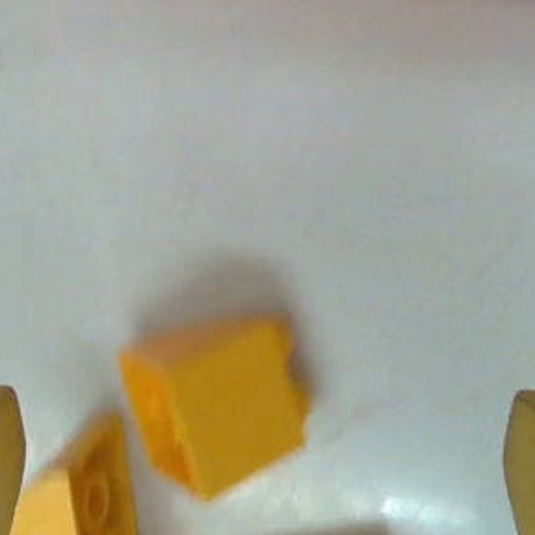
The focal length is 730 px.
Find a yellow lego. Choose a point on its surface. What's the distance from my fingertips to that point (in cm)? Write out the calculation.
Where the fingertips would meet: at (265, 424), depth ≈ 9.4 cm
Yellow lego: at (214, 396), depth ≈ 15.8 cm
Ahead = object depth - fingertip depth = 15.8 - 9.4 = 6.4 cm
Right of the fingertips ≈ -1.0 cm
Down from the fingertips ≈ 1.7 cm
Straight-line distance = √(ahead² + right² + down²) = √(6.4² + (-1.0)² + 1.7²) = 6.7 cm
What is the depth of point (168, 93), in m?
0.178
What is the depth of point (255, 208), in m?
0.177
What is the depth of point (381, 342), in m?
0.175
